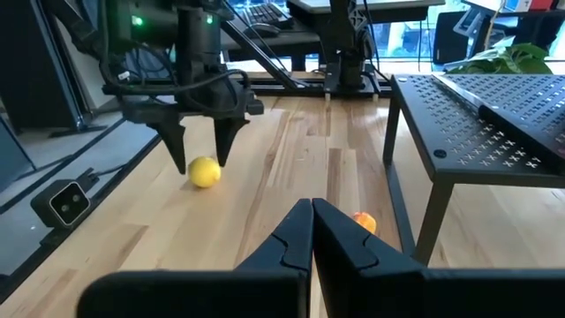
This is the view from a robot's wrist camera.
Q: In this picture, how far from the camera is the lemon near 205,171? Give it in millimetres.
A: Depth: 400 mm.
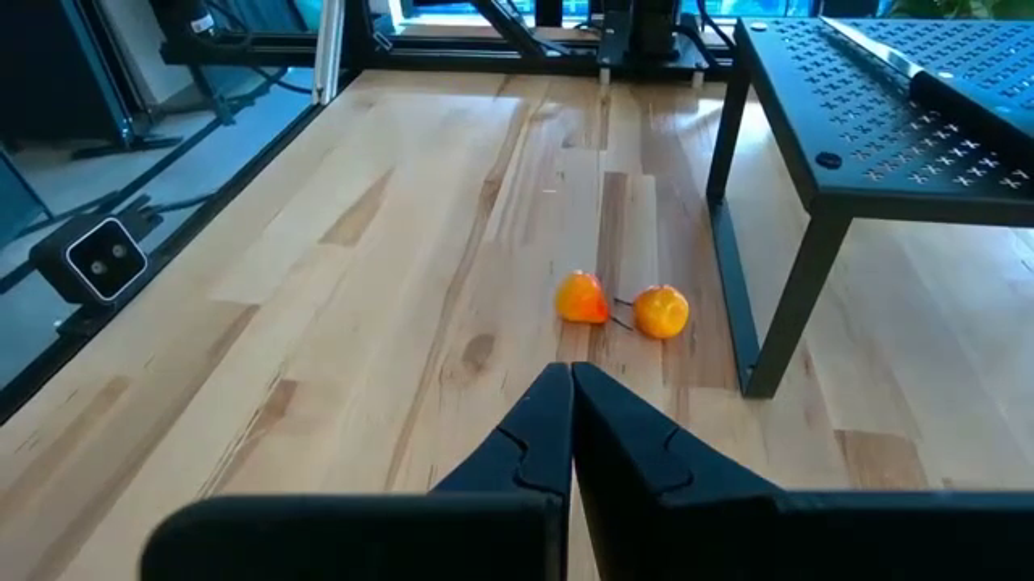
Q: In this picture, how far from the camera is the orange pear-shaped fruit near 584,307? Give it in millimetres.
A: Depth: 321 mm.
